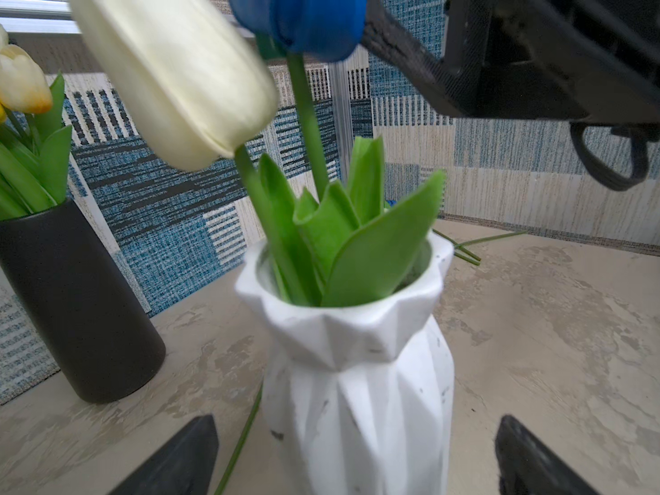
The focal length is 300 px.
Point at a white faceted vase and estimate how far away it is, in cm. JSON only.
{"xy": [358, 374], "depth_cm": 9.0}
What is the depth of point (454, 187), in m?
0.715
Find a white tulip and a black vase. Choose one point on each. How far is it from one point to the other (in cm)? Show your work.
White tulip: at (191, 79), depth ≈ 6.4 cm
Black vase: at (98, 333), depth ≈ 33.0 cm
Difference across the image ≈ 26.7 cm
Depth difference = 33.0 - 6.4 = 26.6 cm
Total distance = √(difference across the image² + depth difference²) = √(26.7² + 26.6²) = 37.7 cm
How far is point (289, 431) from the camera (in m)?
0.103
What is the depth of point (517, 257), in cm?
53.8
